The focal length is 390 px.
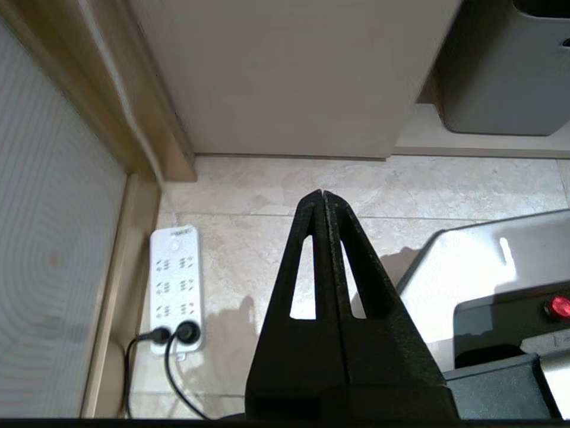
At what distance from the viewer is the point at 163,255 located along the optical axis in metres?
0.75

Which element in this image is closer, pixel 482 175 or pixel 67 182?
pixel 67 182

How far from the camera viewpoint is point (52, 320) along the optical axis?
1.719 ft

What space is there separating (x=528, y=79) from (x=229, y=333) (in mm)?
694

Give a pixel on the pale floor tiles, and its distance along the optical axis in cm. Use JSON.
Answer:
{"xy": [276, 197], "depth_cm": 81.5}

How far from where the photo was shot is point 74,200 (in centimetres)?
56.8

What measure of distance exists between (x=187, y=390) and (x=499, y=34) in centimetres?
78.5

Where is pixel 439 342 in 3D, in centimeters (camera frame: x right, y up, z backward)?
(18.1, -15.1, -44.6)

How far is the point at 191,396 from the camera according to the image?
0.68 metres

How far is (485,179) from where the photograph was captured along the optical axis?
2.684 ft

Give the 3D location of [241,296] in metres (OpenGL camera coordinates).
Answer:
(-0.086, -0.160, -0.746)

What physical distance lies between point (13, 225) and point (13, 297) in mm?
85

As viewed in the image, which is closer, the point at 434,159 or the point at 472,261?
the point at 472,261

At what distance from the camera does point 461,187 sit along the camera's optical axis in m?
0.81

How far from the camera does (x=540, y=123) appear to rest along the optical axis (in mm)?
763

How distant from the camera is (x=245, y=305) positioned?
0.74 m

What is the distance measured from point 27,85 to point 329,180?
0.56 m

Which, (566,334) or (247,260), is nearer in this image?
(566,334)

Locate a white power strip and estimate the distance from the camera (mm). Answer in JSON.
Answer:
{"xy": [176, 288], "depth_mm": 724}
